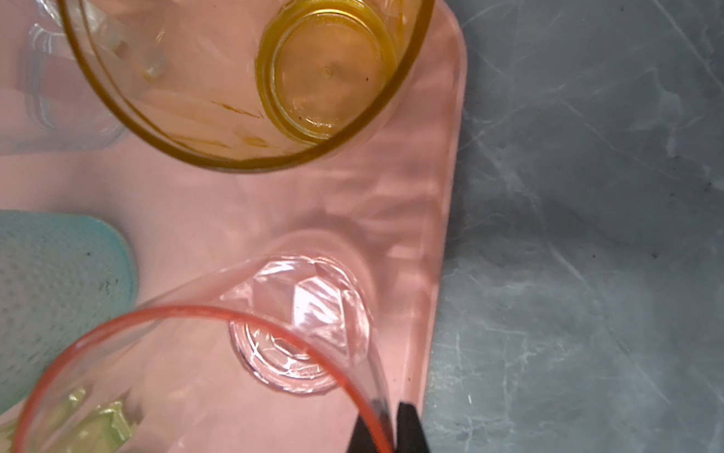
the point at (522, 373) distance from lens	0.175 metres.
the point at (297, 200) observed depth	0.176 metres.
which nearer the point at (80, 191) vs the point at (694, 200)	The point at (694, 200).
